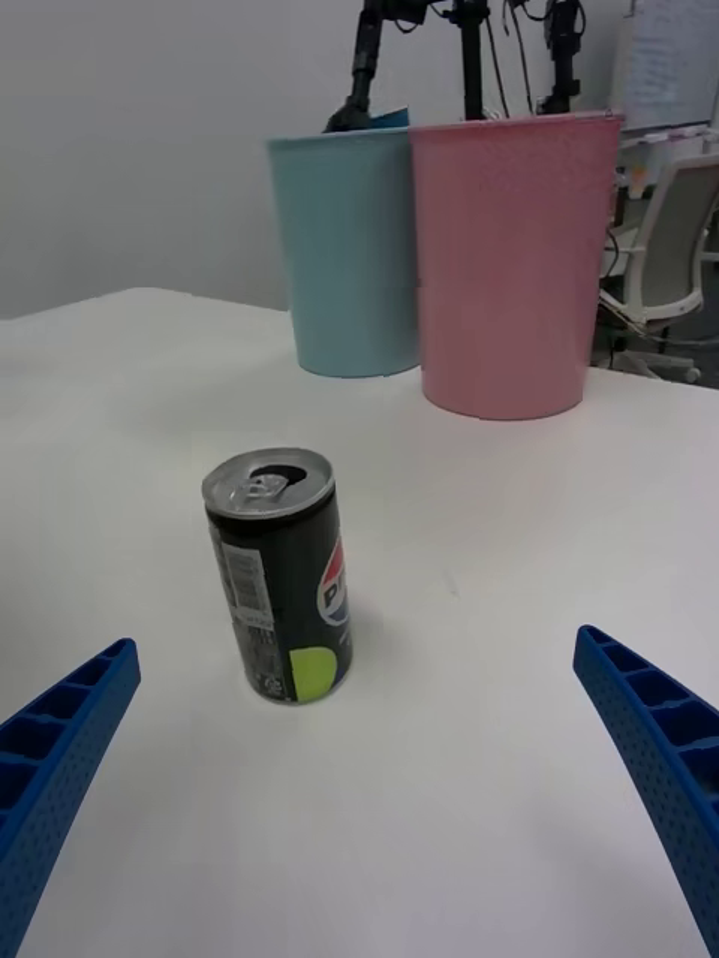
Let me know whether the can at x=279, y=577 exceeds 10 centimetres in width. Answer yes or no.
no
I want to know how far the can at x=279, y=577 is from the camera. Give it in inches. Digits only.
8.9
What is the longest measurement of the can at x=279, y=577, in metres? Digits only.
0.115
